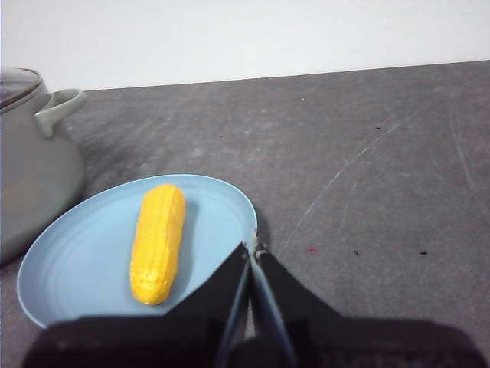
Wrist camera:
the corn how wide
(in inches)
That'd be about 1.4 in.

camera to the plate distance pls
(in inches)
11.8 in from the camera.

